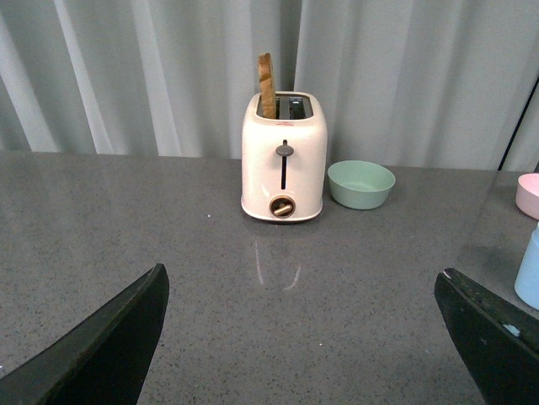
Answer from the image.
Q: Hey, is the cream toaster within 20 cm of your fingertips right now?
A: No.
